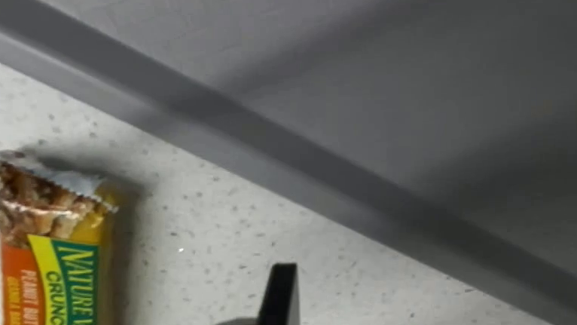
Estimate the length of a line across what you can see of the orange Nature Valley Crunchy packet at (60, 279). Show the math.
Real size ~ 3.9 cm
Edges: (3, 282), (107, 277)
Size in the image = sqrt((107 - 3)**2 + (282 - 277)**2) = 104 px
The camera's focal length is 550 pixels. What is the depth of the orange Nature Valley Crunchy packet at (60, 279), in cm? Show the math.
Distance from the camera = focal length * real size / size in the image = 550 * 3.9 / 104 = 20.6 cm
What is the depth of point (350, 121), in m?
0.21
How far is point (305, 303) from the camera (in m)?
0.25
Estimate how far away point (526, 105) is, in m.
0.21
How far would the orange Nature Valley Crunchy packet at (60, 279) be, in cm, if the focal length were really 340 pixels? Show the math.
Distance from the camera = focal length * real size / size in the image = 340 * 3.9 / 104 = 12.8 cm
